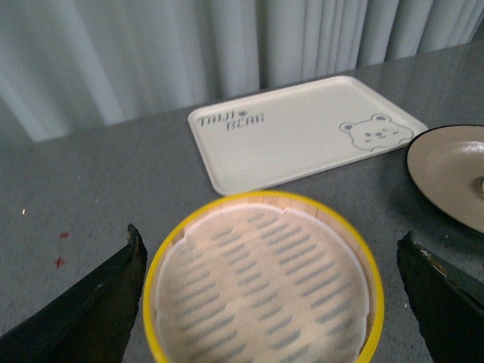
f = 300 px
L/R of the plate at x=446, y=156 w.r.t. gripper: Right.
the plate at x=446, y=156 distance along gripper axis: 32.0 centimeters.
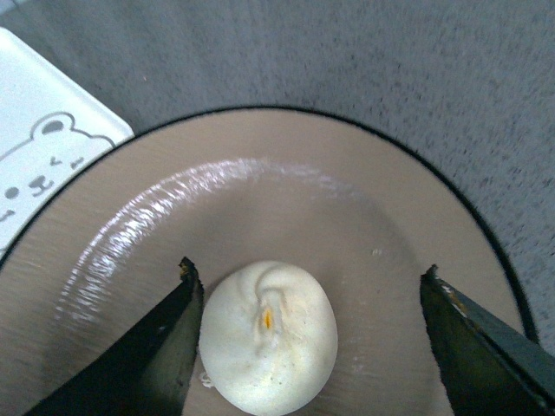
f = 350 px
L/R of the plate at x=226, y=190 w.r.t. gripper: Left.
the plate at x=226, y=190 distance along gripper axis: 9.5 centimeters.
